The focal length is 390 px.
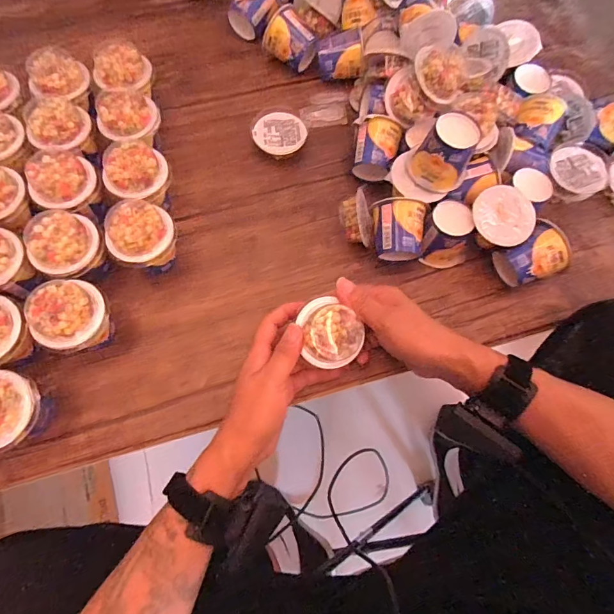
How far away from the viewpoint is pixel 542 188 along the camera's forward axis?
45.3cm

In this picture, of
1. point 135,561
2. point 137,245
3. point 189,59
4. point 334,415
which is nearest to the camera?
point 135,561

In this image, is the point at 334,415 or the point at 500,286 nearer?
the point at 500,286

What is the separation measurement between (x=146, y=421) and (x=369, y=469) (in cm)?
54.0

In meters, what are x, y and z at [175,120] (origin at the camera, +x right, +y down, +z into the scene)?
(-0.179, -0.254, 0.537)

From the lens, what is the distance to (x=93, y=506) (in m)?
0.677

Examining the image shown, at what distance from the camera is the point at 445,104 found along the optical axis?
453 mm

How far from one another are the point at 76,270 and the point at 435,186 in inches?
15.48

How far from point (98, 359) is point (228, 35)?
50.7cm

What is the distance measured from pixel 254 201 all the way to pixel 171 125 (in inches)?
6.43

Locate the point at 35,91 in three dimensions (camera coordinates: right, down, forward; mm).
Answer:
(-328, -260, 476)

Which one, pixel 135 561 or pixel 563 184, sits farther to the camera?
pixel 563 184

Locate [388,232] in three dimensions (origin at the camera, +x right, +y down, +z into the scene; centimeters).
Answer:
(9.1, -8.4, 44.2)

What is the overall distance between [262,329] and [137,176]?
21.7cm

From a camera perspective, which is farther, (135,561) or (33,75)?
(33,75)

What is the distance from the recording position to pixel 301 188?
514 millimetres

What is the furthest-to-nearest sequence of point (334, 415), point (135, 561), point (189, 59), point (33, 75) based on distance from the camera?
point (334, 415) → point (189, 59) → point (33, 75) → point (135, 561)

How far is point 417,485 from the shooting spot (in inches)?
30.87

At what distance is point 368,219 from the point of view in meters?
0.479

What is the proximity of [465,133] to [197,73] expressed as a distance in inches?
15.66

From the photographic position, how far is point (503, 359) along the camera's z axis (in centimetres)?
35.0

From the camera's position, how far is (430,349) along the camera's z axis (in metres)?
0.357

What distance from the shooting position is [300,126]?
51.6 cm
